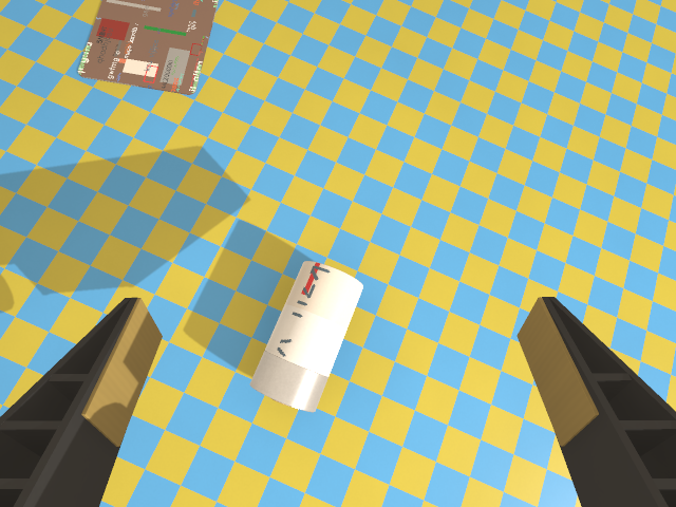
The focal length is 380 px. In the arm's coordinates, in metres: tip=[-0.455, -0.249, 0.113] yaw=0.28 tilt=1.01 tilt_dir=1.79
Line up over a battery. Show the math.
Battery: at (307, 336)
Going straight down, the gripper lands at: (329, 325)
Error right in the image ≈ -0.008 m
Error up in the image ≈ -0.003 m
Image right, in the arm's axes = (cos(yaw), sin(yaw)) = (cos(0.28), sin(0.28)) = (0.961, 0.276)
Image up, in the arm's axes = (-sin(yaw), cos(yaw)) = (-0.276, 0.961)
Move = error right * image right + error up * image up = -0.008 * (0.961, 0.276) + (-0.003) * (-0.276, 0.961) = (-0.007, -0.005) m
New position = tip + move = (-0.455, -0.249) + (-0.007, -0.005) = (-0.462, -0.254) m
Distance to move = sqrt((-0.007)^2 + (-0.005)^2) = 0.009 m
Already lined up (within 0.02 m)? 0.009 < 0.02, so yes
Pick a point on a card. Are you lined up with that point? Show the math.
Card: at (150, 43)
Going straight down, the gripper lands at: (329, 325)
Error right in the image ≈ -0.085 m
Error up in the image ≈ 0.136 m
Image right, in the arm's axes = (cos(yaw), sin(yaw)) = (cos(0.28), sin(0.28)) = (0.961, 0.276)
Image up, in the arm's axes = (-sin(yaw), cos(yaw)) = (-0.276, 0.961)
Move = error right * image right + error up * image up = -0.085 * (0.961, 0.276) + 0.136 * (-0.276, 0.961) = (-0.119, 0.107) m
New position = tip + move = (-0.455, -0.249) + (-0.119, 0.107) = (-0.574, -0.142) m
Distance to move = sqrt((-0.119)^2 + 0.107^2) = 0.160 m
Lined up (within 0.02 m)? 0.160 >= 0.02, so no
